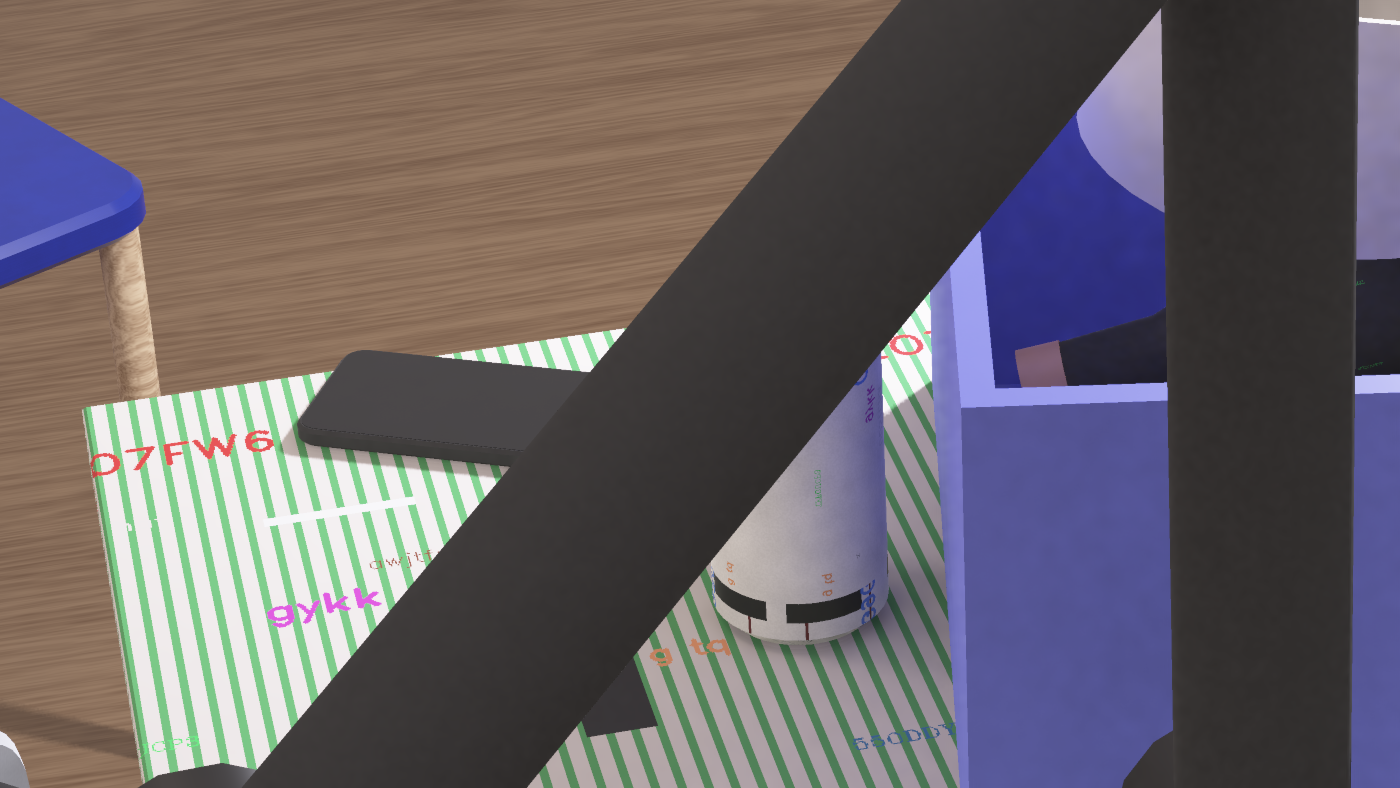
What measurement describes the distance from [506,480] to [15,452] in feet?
8.10

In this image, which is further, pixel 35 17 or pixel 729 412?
pixel 35 17

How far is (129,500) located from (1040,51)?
2.540 feet

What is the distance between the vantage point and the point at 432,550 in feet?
5.34

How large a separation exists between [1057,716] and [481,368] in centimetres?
47.3

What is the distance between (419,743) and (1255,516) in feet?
0.98

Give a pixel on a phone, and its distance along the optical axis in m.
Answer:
(435,406), 1.711 m

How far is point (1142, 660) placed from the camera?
1.32 meters

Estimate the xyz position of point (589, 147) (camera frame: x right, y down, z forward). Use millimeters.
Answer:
(-102, -227, 3795)

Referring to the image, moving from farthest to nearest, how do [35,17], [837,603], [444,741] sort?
[35,17] → [837,603] → [444,741]

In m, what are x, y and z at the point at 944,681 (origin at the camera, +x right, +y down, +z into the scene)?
(0.091, 0.107, 1.531)

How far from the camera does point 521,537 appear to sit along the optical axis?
932mm

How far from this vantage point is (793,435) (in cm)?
95.7

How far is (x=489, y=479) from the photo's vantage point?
1.67 metres

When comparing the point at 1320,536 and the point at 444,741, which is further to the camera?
the point at 1320,536

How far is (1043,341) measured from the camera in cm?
170.3

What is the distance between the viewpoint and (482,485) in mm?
1670

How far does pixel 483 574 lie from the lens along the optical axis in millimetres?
930
